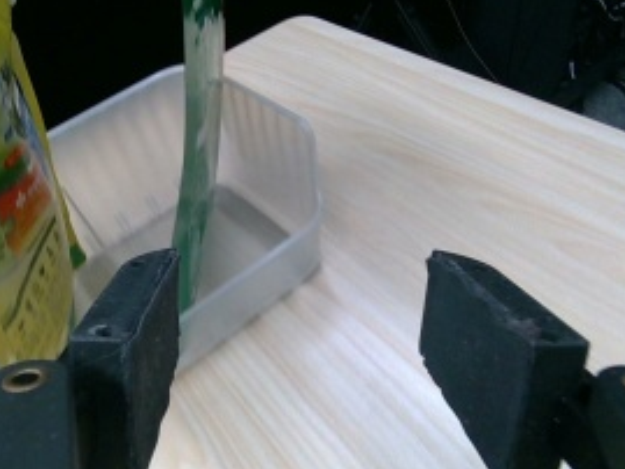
Does the point at 45,52 or the point at 561,433 sit farther from the camera?
point at 45,52
Need depth of the point at 91,70 from the camera. (Unit: meters) Digits only.
0.934
Between the point at 45,52 and the point at 45,38, how far is it? (Unit: meters) Digits only.
0.024
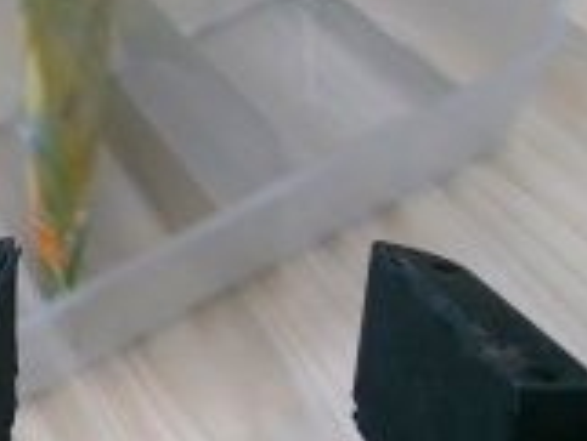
Does the point at 144,173 or the point at 384,12 sit farther from the camera?
point at 384,12
Need depth of the point at 60,420 from the camera. (Unit: meters) Digits only.
0.239
Between the point at 60,420 and the point at 144,173, how far is it? (Unit: meters) Digits only.
0.104
